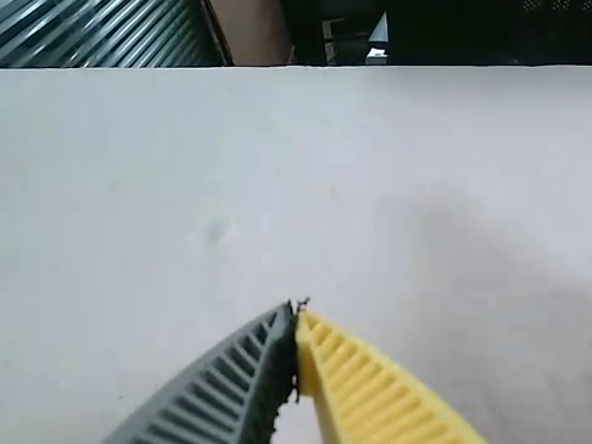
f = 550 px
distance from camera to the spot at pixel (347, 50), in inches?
From the viewpoint of this photo, the spot at pixel (347, 50) is 64.8 in away.
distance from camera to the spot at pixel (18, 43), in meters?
Relative to the camera, the spot at pixel (18, 43) sits at a depth of 0.692 m.
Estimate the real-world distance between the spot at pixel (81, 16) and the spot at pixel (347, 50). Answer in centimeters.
As the crow flies, the spot at pixel (81, 16) to the spot at pixel (347, 50) is 98.9 cm.
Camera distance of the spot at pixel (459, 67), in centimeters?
From the viewpoint of this photo, the spot at pixel (459, 67) is 43.3 cm away.
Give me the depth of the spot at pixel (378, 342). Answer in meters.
Looking through the camera, the spot at pixel (378, 342) is about 0.250 m away.
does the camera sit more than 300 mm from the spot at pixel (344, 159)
yes
